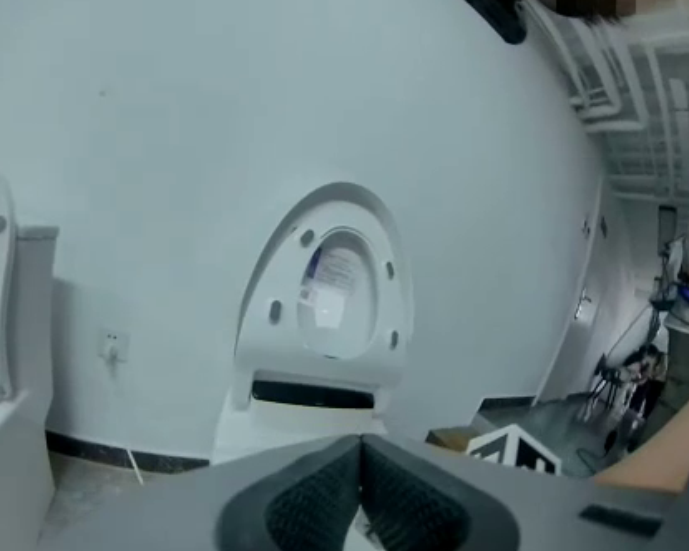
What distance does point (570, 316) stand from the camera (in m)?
1.568

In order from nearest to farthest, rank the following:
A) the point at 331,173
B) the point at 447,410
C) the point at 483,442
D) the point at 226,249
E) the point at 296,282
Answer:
1. the point at 483,442
2. the point at 296,282
3. the point at 226,249
4. the point at 331,173
5. the point at 447,410

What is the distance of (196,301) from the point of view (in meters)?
0.584

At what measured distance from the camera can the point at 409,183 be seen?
78.9 cm

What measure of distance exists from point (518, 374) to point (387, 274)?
1.367m

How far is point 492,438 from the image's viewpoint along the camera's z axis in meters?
0.163

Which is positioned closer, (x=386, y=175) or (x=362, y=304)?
(x=362, y=304)

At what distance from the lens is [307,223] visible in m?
0.567

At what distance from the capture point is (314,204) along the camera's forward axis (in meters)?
0.597

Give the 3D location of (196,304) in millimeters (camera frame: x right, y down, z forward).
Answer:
(-376, 65, 585)

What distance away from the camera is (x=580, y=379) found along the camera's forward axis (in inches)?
84.07

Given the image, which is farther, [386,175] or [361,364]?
[386,175]

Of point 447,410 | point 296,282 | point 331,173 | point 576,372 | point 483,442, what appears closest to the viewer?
point 483,442

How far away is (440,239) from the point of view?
2.862 feet

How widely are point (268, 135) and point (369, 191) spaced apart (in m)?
0.299

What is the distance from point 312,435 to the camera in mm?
466

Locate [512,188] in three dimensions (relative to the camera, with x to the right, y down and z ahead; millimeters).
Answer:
(765, -428, 1015)

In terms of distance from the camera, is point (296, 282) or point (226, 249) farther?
point (226, 249)

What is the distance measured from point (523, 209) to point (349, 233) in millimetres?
1011

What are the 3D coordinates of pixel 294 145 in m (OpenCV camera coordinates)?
(-0.131, -0.347, 0.635)

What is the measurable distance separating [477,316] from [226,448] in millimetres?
1060

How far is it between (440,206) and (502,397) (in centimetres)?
126.6

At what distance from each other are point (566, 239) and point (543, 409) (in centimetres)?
136.5
